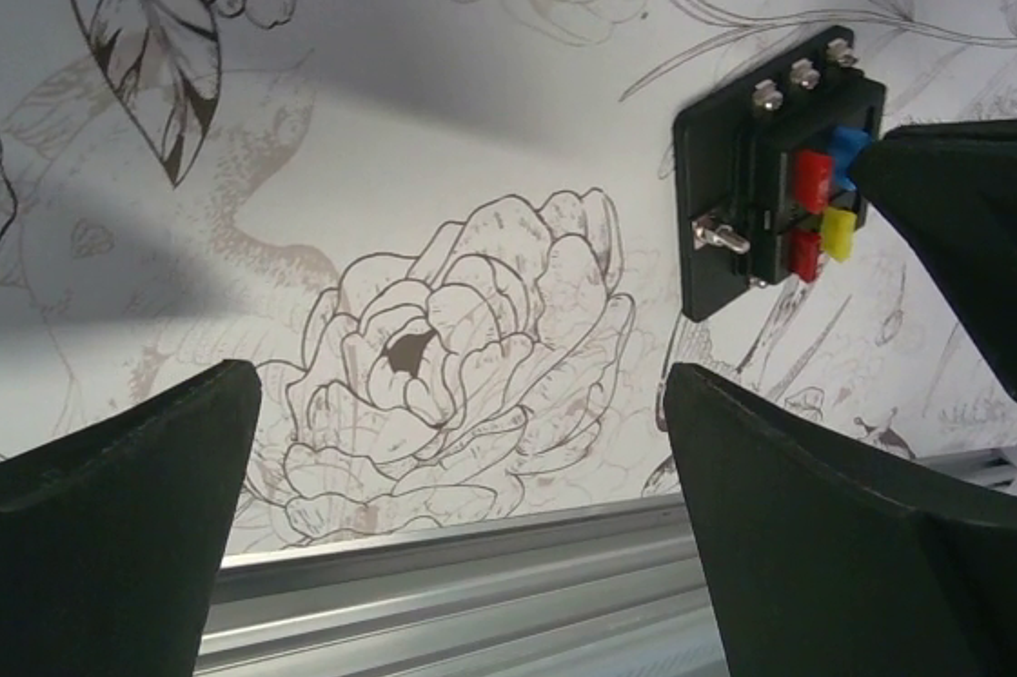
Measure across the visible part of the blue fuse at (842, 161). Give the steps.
Real size ≈ 1.8 cm
Opposite edges: (835, 183), (854, 130)
Size in the image = sqrt((854 - 835)^2 + (183 - 130)^2) = 56 px
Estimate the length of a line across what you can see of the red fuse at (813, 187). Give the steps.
Real size ≈ 1.9 cm
Opposite edges: (813, 151), (813, 213)
Size in the image = 213 - 151 = 62 px
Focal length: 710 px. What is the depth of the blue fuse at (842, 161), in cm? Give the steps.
Depth = focal length * real size / size in the image = 710 * 1.8 / 56 = 22.8 cm
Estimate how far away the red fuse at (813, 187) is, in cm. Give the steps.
Depth = focal length * real size / size in the image = 710 * 1.9 / 62 = 21.8 cm
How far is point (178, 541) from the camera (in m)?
0.111
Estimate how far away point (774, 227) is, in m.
0.226
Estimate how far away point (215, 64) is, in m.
0.136
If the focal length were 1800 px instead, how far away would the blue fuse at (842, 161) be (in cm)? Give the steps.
Depth = focal length * real size / size in the image = 1800 * 1.8 / 56 = 57.9 cm
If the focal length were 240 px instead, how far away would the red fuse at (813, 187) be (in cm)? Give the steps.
Depth = focal length * real size / size in the image = 240 * 1.9 / 62 = 7.4 cm
